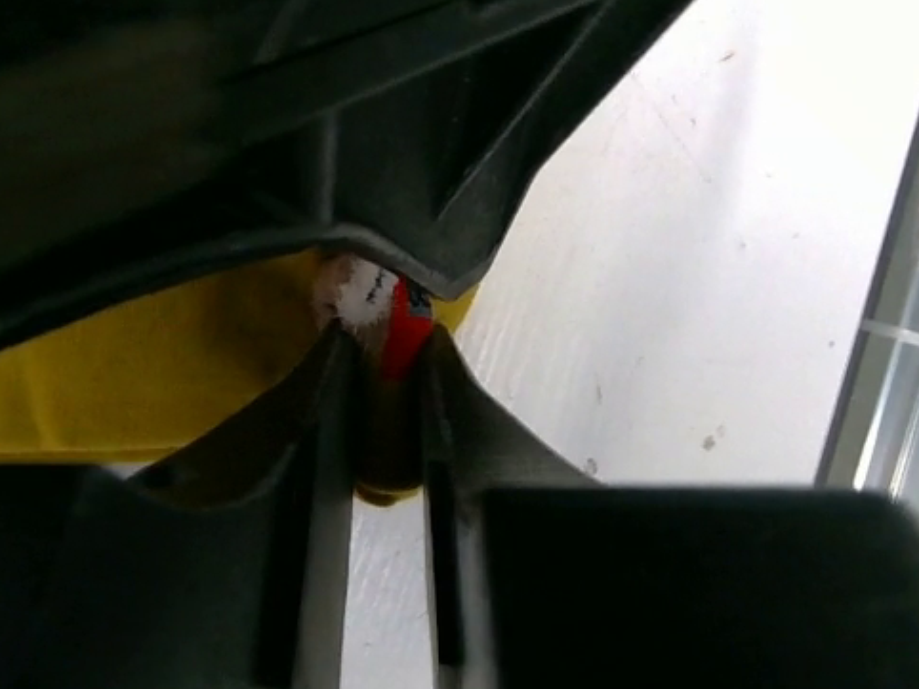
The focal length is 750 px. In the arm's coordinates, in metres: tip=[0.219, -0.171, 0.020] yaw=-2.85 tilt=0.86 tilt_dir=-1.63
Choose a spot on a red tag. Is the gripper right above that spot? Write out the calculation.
Red tag: at (403, 334)
Going straight down, the gripper lands at: (366, 321)
Offset right in the image ≈ -0.005 m, ignoring height (the point only appears right of the landing spot because of the viewpoint)
Offset up in the image ≈ 0.005 m
Image right, in the arm's axes = (cos(yaw), sin(yaw)) = (cos(-2.85), sin(-2.85)) = (-0.958, -0.287)
Image up, in the arm's axes = (-sin(yaw), cos(yaw)) = (0.287, -0.958)
Move = offset right × image right + offset up × image up = -0.005 × (-0.958, -0.287) + 0.005 × (0.287, -0.958) = (0.006, -0.003) m
Target = tip + move = (0.219, -0.171) + (0.006, -0.003) = (0.225, -0.174) m
Length of the move = √(0.006² + (-0.003)²) = 0.007 m
Lined up (within 0.02 m)? 0.007 < 0.02, so yes
